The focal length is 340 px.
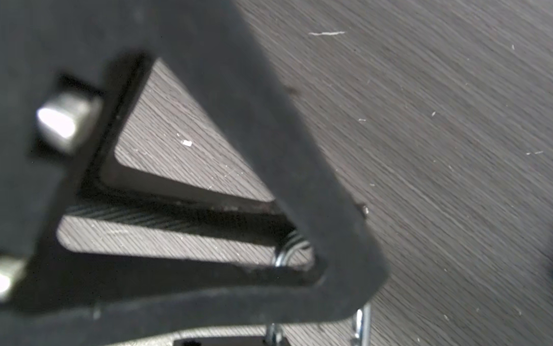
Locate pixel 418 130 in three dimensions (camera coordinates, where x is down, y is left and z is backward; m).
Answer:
(-0.024, -0.086, -0.227)

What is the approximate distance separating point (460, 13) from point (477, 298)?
16.7 cm

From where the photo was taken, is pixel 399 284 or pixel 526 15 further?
pixel 526 15

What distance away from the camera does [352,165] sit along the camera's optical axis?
22.3 centimetres

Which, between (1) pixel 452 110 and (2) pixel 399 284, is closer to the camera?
(2) pixel 399 284

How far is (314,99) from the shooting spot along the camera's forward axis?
23.2 centimetres

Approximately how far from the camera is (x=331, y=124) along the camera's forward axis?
0.749ft

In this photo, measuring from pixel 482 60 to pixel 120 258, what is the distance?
0.250 metres

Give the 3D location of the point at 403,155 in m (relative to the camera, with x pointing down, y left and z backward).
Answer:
(-0.009, -0.076, -0.224)

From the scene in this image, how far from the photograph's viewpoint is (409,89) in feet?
0.764

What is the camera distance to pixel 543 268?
21.0 cm

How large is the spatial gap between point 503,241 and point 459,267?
2.8 cm

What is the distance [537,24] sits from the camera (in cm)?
24.2

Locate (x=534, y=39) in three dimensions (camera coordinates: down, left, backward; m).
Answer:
(-0.077, -0.158, -0.240)

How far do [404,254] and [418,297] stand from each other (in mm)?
23

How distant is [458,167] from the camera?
8.75 inches

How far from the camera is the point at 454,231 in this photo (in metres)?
0.214

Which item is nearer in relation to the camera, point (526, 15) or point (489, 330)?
point (489, 330)

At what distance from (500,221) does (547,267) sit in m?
0.032

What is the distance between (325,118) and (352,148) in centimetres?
2.5

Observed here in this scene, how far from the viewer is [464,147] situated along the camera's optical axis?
0.738 feet
